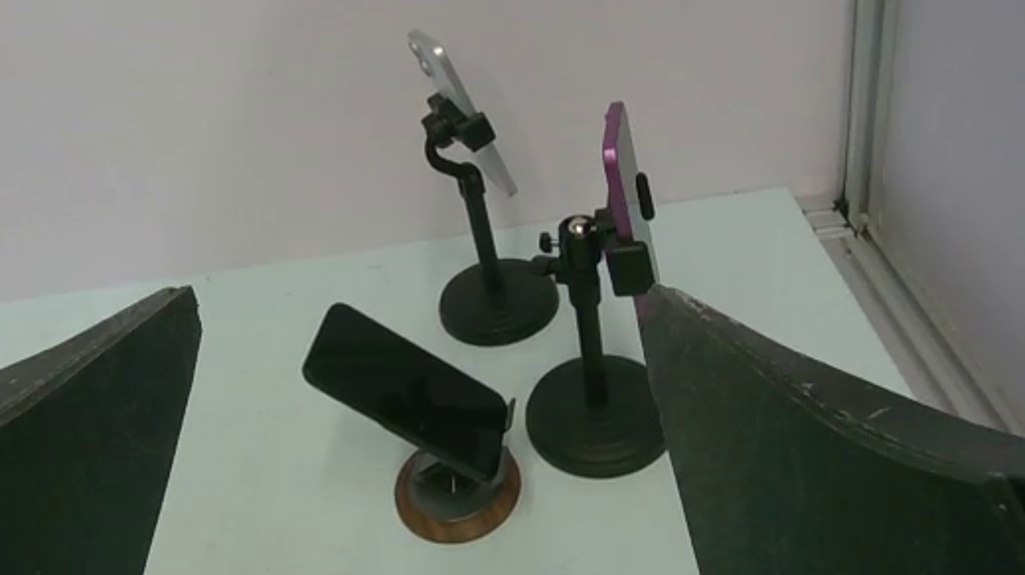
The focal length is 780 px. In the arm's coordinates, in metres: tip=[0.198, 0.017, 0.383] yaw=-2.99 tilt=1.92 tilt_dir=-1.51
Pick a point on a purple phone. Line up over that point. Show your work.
Purple phone: pixel (632, 210)
Going straight down, the gripper lands: below the picture
Error right in the picture ≈ 0.085 m
Error up in the picture ≈ 0.255 m
Picture right, in the arm's axes = (cos(yaw), sin(yaw)) = (cos(-2.99), sin(-2.99)) = (-0.989, -0.151)
Picture up, in the arm's axes = (-sin(yaw), cos(yaw)) = (0.151, -0.989)
Move = error right × picture right + error up × picture up = 0.085 × (-0.989, -0.151) + 0.255 × (0.151, -0.989) = (-0.046, -0.265) m
Goal = tip + move = (0.198, 0.017) + (-0.046, -0.265) = (0.152, -0.248) m
Distance to move = √((-0.046)² + (-0.265)²) = 0.269 m
Lined up to begin with (within 0.02 m)? 0.269 ≥ 0.02, so no
